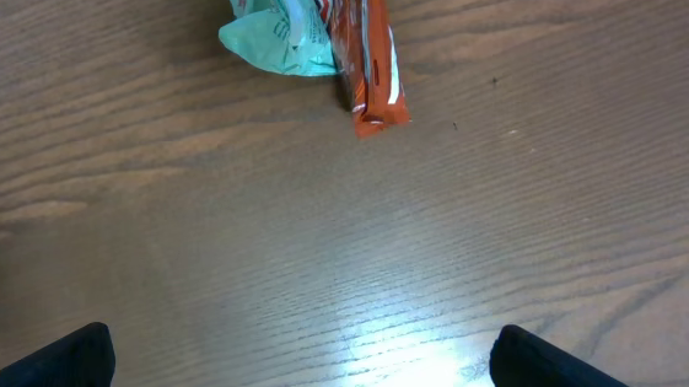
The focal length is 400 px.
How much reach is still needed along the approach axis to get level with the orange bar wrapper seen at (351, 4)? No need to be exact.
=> That'd be 19 cm.
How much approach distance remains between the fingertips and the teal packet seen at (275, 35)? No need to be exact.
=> 17 cm more.
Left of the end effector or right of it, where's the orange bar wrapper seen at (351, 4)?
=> Right!
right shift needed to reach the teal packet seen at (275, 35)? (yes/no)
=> no
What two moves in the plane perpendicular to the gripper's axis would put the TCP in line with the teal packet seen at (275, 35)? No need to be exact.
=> Move the gripper 1 cm to the left and 6 cm up.
